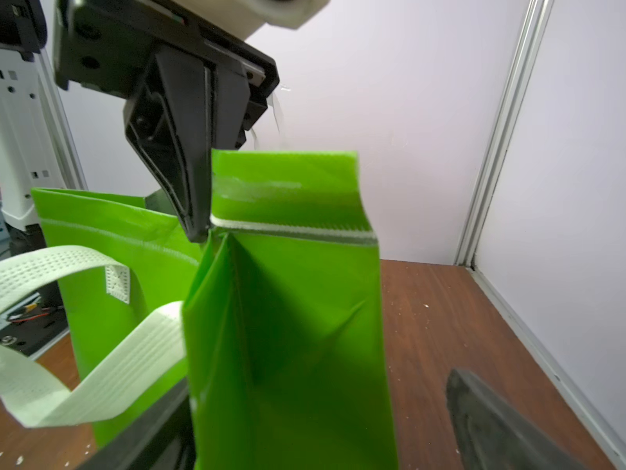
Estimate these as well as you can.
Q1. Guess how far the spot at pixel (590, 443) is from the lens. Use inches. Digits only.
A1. 11.7

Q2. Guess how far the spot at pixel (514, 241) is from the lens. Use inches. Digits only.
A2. 20.6

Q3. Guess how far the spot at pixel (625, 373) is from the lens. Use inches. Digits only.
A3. 12.3

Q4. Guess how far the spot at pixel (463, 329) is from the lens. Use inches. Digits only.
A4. 18.2

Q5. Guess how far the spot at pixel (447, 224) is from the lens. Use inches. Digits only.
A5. 25.5

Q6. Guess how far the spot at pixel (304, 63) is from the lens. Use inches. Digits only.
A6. 22.2

